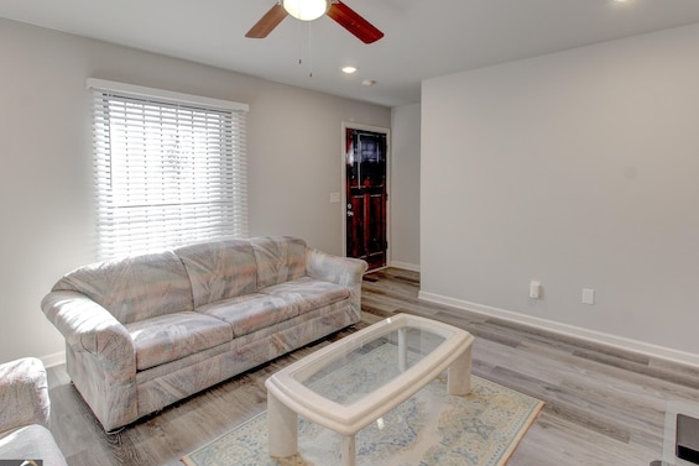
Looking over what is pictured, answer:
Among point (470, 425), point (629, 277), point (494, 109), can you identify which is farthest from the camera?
point (494, 109)

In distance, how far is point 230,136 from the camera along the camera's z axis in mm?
3729

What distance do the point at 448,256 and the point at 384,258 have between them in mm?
1841

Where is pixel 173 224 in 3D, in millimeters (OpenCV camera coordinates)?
(-1588, -84, 3374)

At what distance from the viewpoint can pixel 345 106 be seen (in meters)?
4.96

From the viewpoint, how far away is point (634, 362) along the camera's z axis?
280 cm

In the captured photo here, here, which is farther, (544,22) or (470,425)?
(544,22)

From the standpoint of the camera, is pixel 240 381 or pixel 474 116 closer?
pixel 240 381

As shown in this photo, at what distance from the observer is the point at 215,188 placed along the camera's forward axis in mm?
3642

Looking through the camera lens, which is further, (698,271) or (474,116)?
(474,116)

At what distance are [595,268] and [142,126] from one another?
404 centimetres

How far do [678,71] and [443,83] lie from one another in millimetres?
1956

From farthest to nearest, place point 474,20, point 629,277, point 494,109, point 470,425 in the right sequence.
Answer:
point 494,109 → point 629,277 → point 474,20 → point 470,425

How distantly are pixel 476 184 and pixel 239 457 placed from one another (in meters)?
3.11

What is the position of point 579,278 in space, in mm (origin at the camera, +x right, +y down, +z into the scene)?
(2041, 401, 3205)

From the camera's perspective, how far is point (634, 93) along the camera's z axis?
2803 mm

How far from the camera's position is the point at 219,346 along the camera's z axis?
254 centimetres

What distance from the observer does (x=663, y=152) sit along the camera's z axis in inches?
107

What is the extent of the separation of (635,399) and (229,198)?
3664 mm

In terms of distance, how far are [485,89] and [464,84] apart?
243 millimetres

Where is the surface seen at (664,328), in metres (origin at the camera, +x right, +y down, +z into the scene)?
(2.48, 0.75, 2.84)

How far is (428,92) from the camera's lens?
13.2ft

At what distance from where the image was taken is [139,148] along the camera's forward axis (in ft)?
10.2
